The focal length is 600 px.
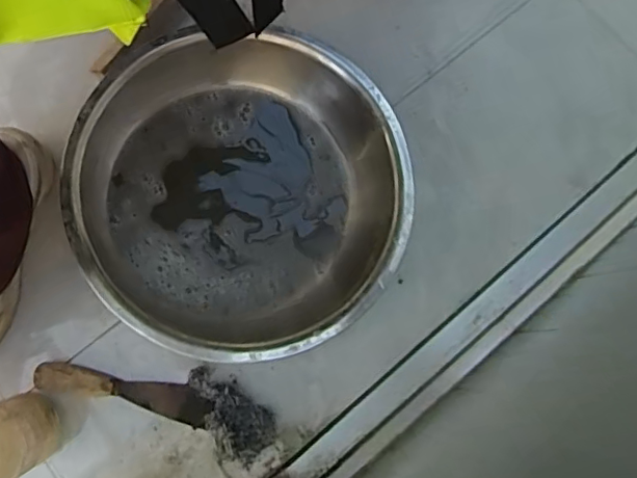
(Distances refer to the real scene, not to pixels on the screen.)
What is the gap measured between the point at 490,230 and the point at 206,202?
0.32 m

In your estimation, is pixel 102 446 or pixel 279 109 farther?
pixel 279 109

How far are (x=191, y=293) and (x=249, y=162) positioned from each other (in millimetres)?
157

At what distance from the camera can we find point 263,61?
0.60m

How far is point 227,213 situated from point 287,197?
0.07m

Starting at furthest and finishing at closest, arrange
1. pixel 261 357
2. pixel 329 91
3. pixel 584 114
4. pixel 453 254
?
pixel 584 114 > pixel 453 254 > pixel 329 91 > pixel 261 357

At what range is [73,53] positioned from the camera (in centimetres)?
65.1

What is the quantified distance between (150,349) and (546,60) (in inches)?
22.90

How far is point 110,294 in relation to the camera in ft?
1.76

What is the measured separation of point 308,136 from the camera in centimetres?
66.5

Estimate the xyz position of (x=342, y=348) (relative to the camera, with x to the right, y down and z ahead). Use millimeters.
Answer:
(21, 113, 658)

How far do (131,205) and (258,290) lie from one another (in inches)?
6.29

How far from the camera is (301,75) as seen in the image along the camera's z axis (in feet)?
1.98

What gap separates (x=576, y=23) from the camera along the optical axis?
0.79 m

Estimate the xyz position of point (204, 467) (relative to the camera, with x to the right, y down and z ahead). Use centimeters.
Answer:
(-11.6, 22.3, 60.5)

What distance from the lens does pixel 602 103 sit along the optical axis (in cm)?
76.9

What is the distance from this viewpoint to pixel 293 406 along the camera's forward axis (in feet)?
2.08

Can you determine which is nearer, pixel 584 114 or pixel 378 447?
pixel 378 447

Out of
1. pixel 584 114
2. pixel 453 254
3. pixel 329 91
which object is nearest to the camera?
pixel 329 91

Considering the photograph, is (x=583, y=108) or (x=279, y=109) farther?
(x=583, y=108)

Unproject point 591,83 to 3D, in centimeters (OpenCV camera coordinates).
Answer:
(32.5, -19.3, 77.6)

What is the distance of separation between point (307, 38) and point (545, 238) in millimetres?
346

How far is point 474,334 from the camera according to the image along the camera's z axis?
26.34 inches
